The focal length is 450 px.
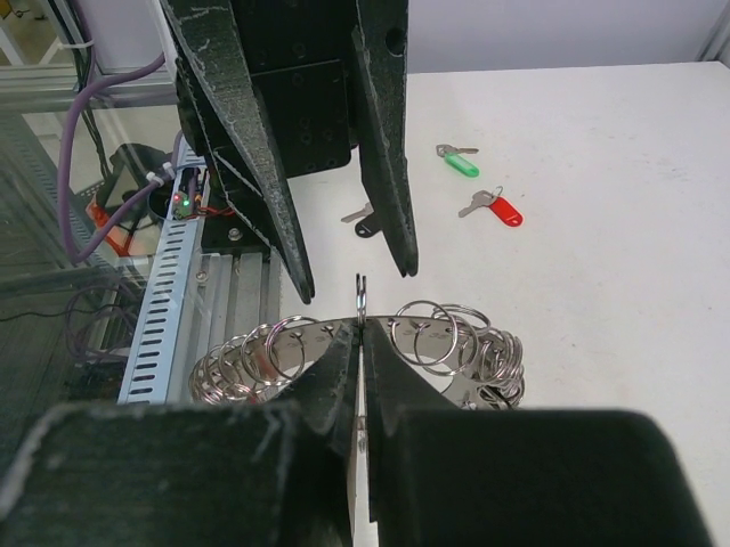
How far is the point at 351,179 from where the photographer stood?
52.1 cm

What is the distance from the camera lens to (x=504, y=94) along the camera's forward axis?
64.4cm

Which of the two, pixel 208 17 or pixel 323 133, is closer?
pixel 208 17

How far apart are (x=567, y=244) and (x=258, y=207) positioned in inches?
14.70

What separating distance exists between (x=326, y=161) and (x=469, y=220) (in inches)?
11.80

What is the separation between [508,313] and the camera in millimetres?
403

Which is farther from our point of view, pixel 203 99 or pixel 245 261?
pixel 245 261

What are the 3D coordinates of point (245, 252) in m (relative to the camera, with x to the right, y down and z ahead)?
(-0.122, -0.024, 0.449)

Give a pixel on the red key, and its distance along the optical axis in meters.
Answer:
(502, 210), 0.486 meters

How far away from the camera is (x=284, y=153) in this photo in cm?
19.8

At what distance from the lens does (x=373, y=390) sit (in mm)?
87

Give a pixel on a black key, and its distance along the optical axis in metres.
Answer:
(364, 225), 0.468 metres

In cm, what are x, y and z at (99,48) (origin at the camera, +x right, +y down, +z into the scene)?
(-40.0, -34.3, 65.9)

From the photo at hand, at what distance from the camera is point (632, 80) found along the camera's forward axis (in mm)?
677

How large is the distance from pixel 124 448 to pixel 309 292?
0.12 meters

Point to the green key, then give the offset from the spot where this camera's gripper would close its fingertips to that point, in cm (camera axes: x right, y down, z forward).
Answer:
[460,162], offset (11.4, -15.5, 38.5)

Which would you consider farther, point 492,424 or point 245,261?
point 245,261

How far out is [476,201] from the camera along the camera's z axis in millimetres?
497

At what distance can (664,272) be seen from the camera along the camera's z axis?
0.43 meters

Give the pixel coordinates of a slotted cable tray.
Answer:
[171, 298]

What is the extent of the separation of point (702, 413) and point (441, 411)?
16.36 inches
